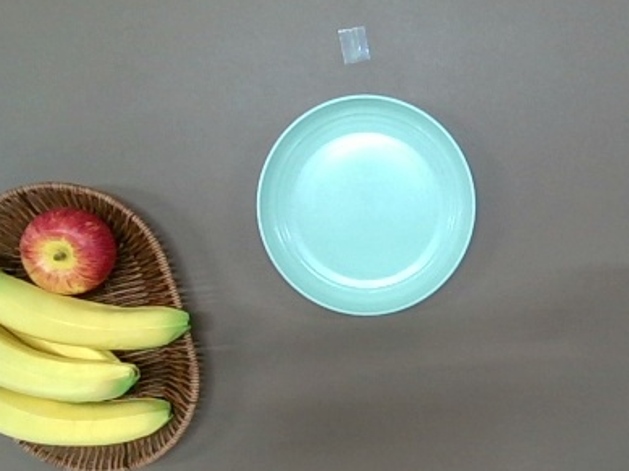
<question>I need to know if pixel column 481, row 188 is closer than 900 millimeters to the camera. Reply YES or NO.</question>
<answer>YES</answer>
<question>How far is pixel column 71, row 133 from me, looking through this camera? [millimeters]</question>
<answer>It's roughly 611 millimeters from the lens.</answer>
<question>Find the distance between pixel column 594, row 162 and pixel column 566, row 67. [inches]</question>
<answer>It comes to 3.6 inches.</answer>
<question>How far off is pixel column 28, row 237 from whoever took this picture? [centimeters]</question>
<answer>Roughly 55.5 centimeters.</answer>
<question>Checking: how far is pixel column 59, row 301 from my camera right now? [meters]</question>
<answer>Roughly 0.562 meters.</answer>
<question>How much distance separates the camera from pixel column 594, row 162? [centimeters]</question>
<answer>Looks like 56.5 centimeters.</answer>
